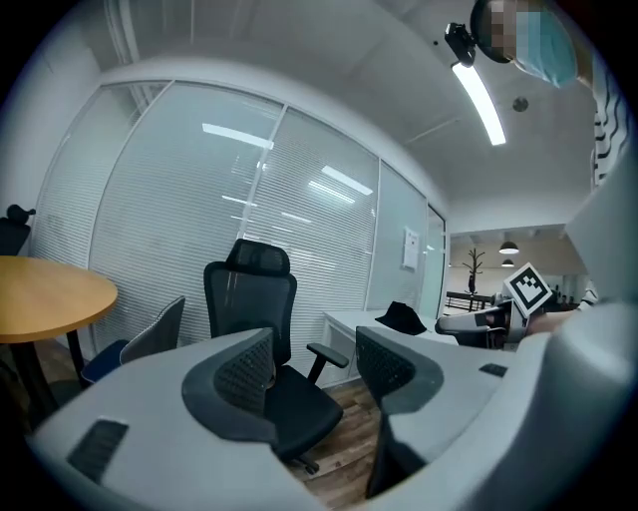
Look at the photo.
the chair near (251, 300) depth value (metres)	0.7
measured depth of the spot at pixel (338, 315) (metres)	1.0
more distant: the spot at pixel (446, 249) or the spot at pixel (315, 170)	spot at pixel (446, 249)
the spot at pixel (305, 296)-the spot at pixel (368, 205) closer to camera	spot at pixel (305, 296)
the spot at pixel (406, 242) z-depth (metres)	1.6
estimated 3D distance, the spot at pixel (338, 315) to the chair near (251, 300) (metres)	0.6
